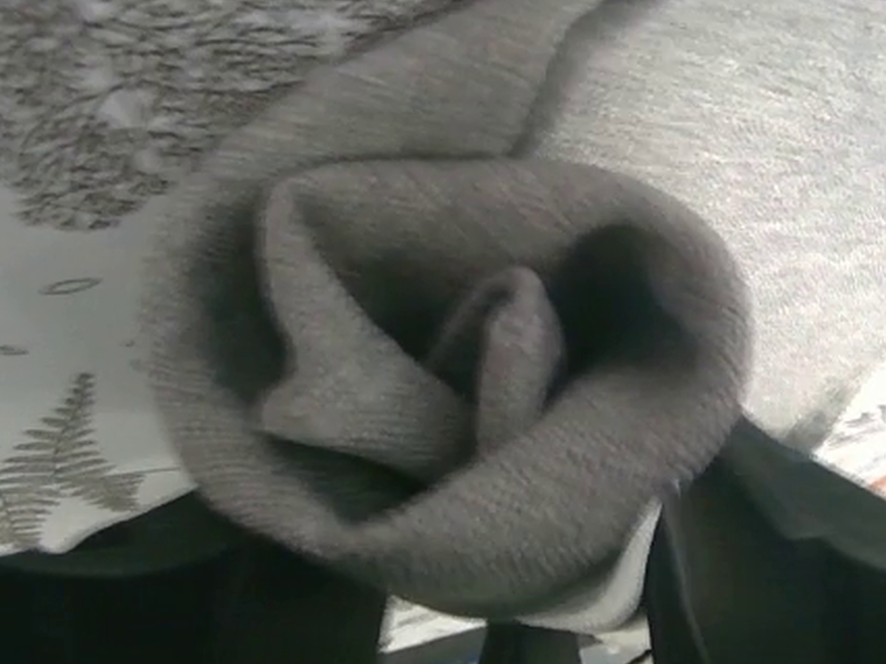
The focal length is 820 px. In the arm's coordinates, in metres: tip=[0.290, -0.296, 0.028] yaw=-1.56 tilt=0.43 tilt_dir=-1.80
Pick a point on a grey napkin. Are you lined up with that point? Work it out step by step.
Grey napkin: at (445, 351)
Spot straight below the gripper: (517, 342)
Error right in the picture ≈ -0.018 m
Error up in the picture ≈ 0.044 m
Picture right, in the arm's axes = (cos(yaw), sin(yaw)) = (cos(-1.56), sin(-1.56)) = (0.011, -1.000)
Picture up, in the arm's axes = (-sin(yaw), cos(yaw)) = (1.000, 0.011)
Move = error right * picture right + error up * picture up = -0.018 * (0.011, -1.000) + 0.044 * (1.000, 0.011) = (0.044, 0.018) m
New position = tip + move = (0.290, -0.296) + (0.044, 0.018) = (0.334, -0.278) m
Distance to move = sqrt(0.044^2 + 0.018^2) = 0.048 m
Lined up (within 0.02 m)? 0.048 >= 0.02, so no
